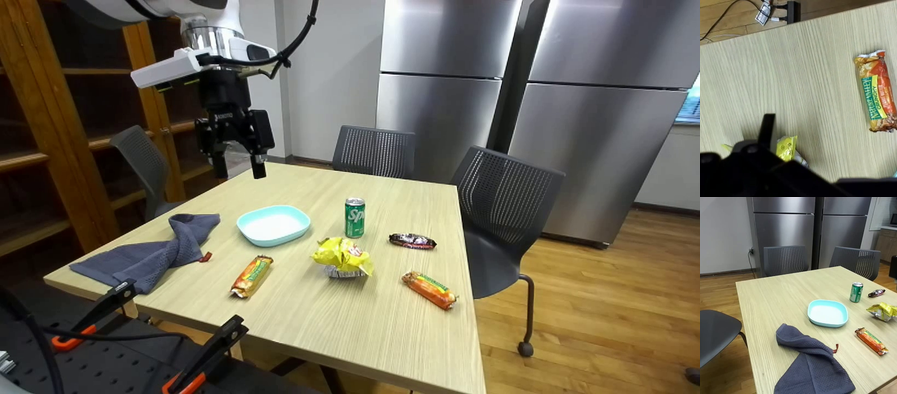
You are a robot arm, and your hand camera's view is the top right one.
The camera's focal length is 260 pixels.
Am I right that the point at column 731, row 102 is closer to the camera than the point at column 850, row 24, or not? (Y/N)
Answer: N
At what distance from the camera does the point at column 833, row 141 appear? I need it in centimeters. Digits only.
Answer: 44.1
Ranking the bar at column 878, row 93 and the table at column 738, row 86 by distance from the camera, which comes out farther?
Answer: table
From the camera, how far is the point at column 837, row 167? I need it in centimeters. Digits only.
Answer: 45.1
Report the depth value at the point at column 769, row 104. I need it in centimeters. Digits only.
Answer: 44.7
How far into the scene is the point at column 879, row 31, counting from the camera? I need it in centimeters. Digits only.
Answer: 38.5
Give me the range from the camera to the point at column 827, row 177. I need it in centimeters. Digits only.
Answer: 46.0
